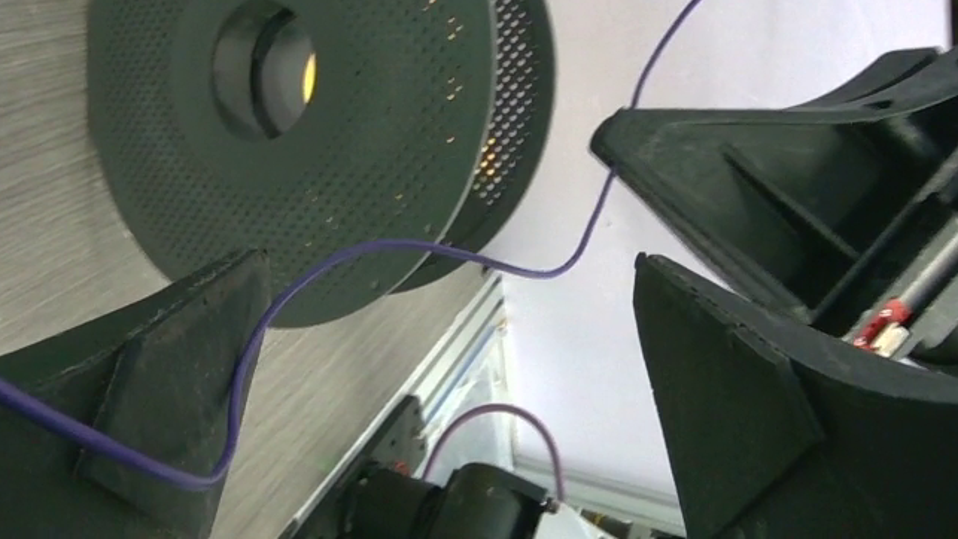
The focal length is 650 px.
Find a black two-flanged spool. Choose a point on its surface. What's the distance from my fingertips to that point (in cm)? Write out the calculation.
Where the fingertips would meet: pixel (449, 263), depth ≈ 14.9 cm
Black two-flanged spool: pixel (322, 39), depth ≈ 23.1 cm
Forward = object depth - fingertip depth = 23.1 - 14.9 = 8.2 cm
Right of the fingertips ≈ -4.7 cm
Down from the fingertips ≈ -7.0 cm
Total distance = √(forward² + right² + down²) = √(8.2² + (-4.7)² + (-7.0)²) = 11.8 cm
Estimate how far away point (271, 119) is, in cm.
29.2
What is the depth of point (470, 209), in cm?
27.7
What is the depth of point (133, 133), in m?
0.276
